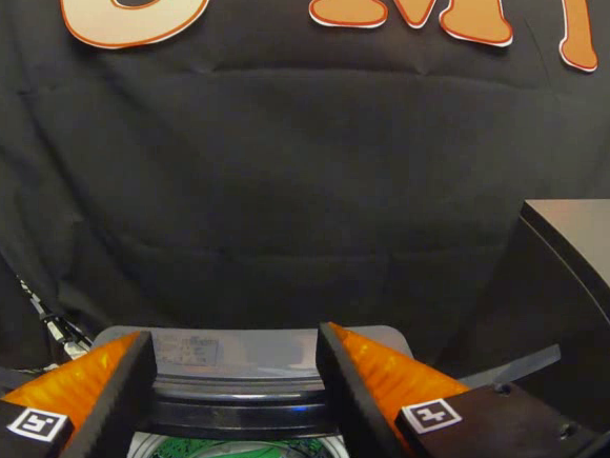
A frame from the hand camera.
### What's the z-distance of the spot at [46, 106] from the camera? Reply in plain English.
The depth of the spot at [46, 106] is 0.439 m.

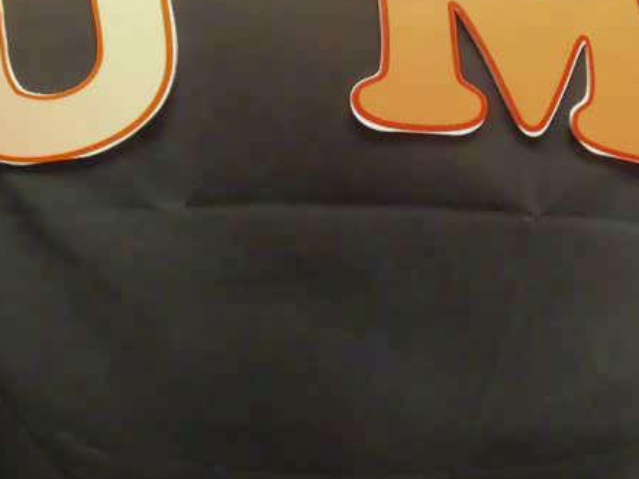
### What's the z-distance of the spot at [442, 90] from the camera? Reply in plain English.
The depth of the spot at [442, 90] is 0.378 m.

